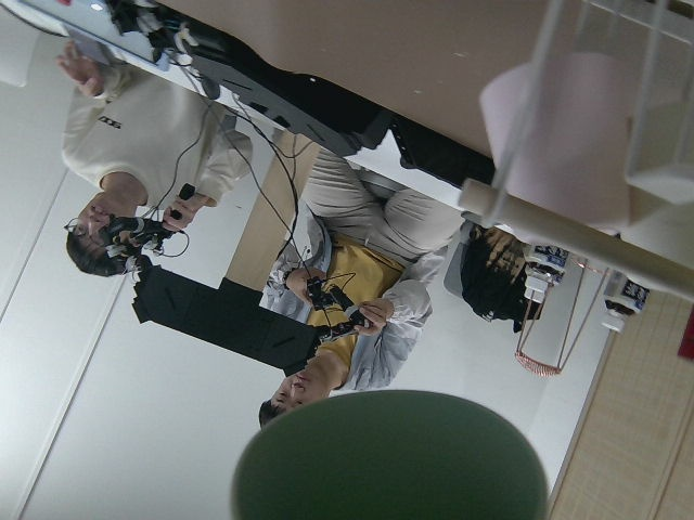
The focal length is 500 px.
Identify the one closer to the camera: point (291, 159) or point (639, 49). Point (639, 49), it seems.
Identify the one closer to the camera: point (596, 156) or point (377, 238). Point (596, 156), it seems.
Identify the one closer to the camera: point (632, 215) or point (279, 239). Point (632, 215), it seems.
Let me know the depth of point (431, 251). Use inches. That's 64.9 inches.
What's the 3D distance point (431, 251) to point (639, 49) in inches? roughly 52.0 inches
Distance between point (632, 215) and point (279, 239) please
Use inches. About 38.3 inches.
